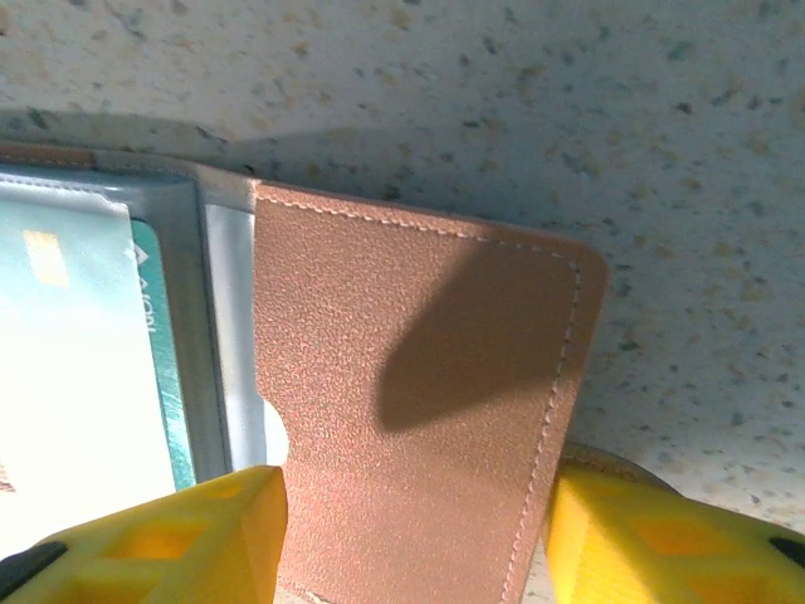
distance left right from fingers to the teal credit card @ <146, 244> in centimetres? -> left 4.9 cm
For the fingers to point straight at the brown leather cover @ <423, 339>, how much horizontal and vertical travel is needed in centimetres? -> right 0.2 cm, up 3.1 cm
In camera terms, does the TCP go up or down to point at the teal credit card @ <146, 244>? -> up
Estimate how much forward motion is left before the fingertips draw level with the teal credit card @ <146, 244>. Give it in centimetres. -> 1.7 cm
